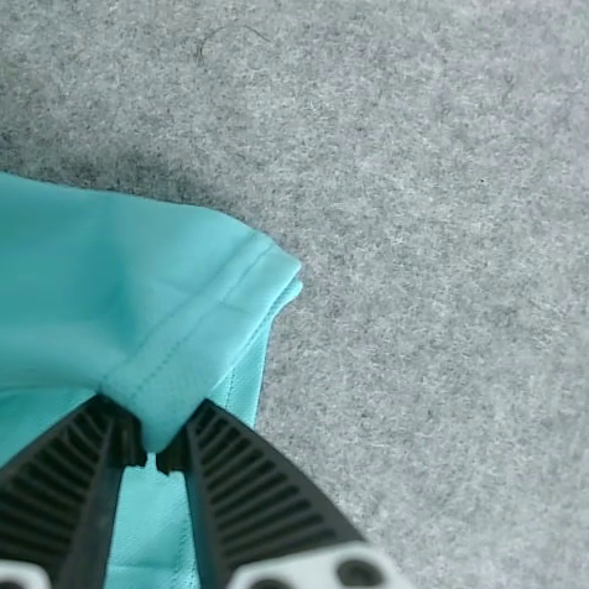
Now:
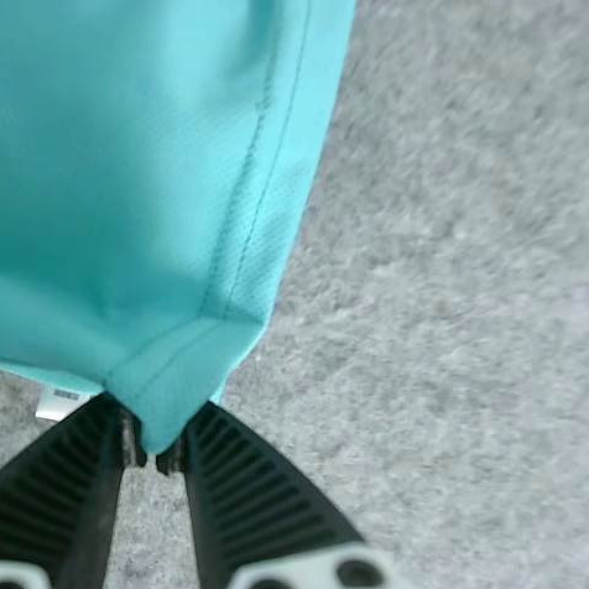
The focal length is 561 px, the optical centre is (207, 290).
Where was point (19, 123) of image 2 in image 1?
hidden
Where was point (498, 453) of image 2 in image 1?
out of view
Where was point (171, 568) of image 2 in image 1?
out of view
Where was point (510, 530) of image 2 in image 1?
out of view
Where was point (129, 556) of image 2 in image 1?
out of view
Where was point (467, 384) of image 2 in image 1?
out of view
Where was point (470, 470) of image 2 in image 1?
out of view
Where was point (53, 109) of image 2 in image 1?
hidden
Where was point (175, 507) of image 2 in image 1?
out of view
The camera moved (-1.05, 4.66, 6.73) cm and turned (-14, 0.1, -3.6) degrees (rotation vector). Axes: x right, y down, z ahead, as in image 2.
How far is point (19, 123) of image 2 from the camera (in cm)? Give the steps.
In image 1: hidden, so can't triangulate
Estimated depth ≈ 14.9 cm
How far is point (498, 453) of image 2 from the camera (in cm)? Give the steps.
In image 1: out of view, so can't triangulate
Estimated depth ≈ 18.9 cm
